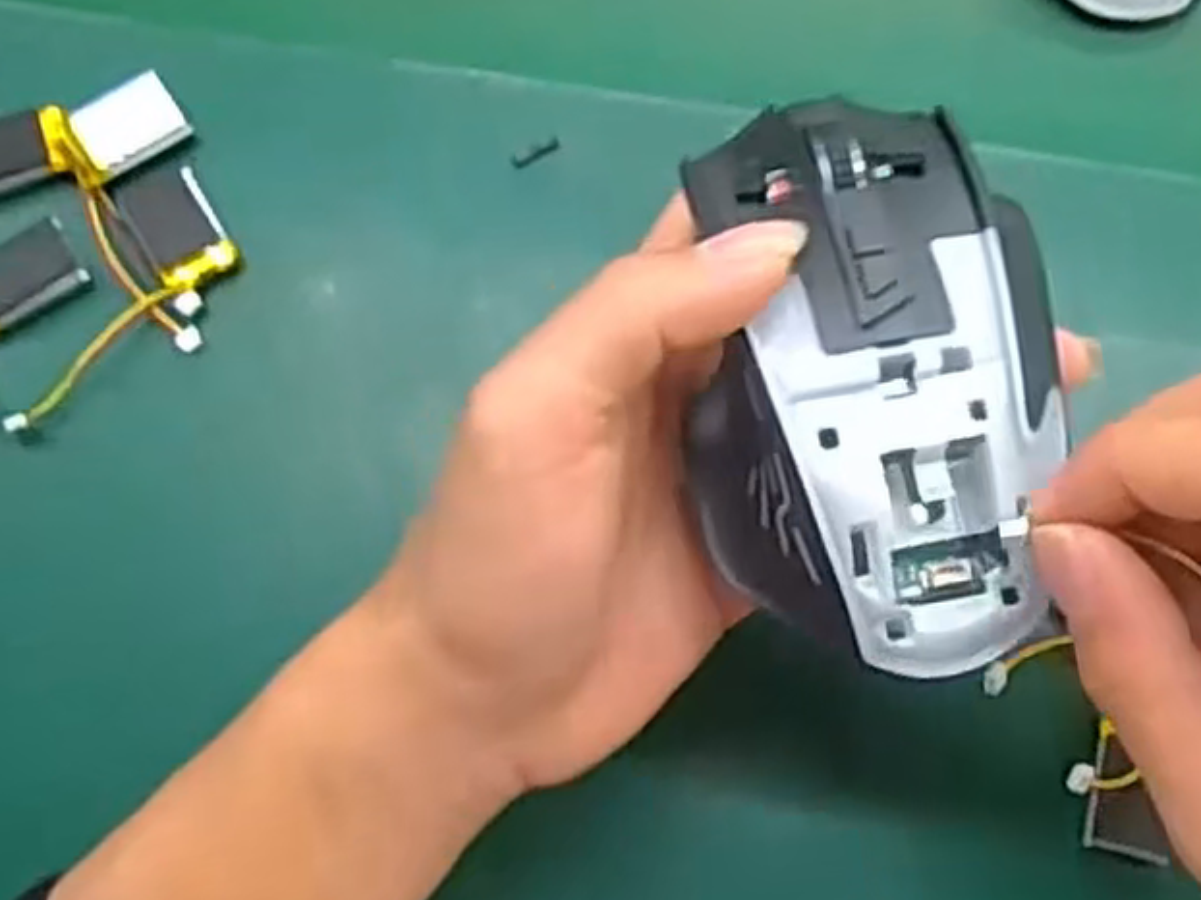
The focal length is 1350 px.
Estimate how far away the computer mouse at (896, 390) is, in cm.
26.1
